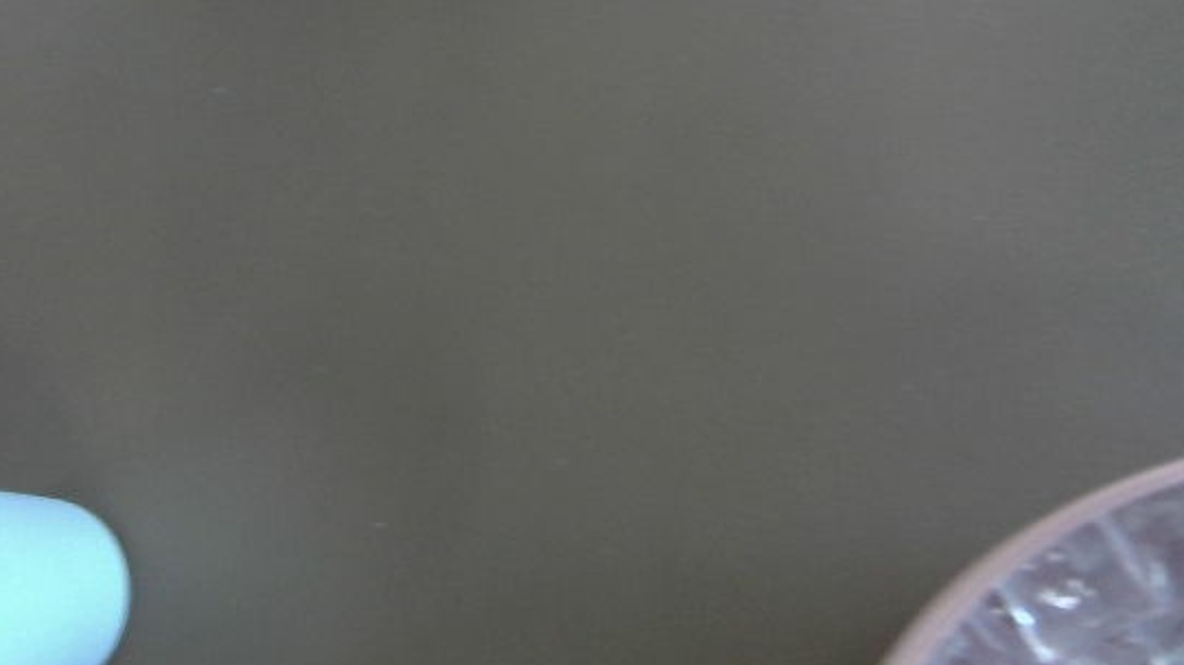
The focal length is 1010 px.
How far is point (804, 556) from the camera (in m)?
0.28
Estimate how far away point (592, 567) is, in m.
0.28
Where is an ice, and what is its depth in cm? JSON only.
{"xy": [1080, 593], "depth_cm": 20.5}
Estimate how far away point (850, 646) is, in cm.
27.4
